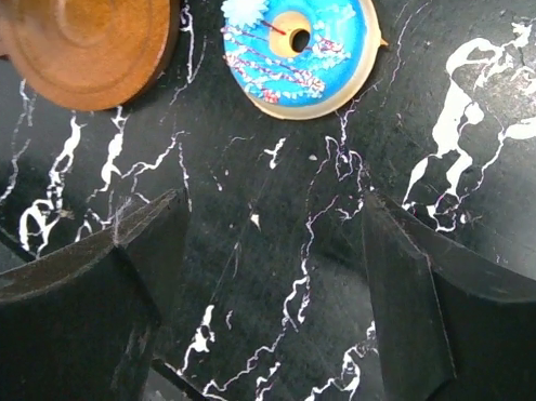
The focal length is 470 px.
The blue donut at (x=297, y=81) lies ahead of the gripper tips, along the gripper axis, by 6.0 centimetres.
